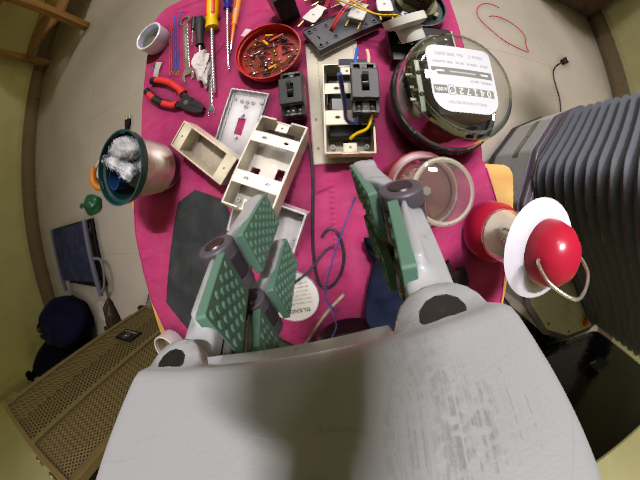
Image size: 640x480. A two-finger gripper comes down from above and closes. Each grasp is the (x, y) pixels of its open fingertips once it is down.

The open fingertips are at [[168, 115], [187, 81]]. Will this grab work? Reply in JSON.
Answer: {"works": true}

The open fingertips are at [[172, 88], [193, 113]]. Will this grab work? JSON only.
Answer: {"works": false, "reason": "too_narrow"}

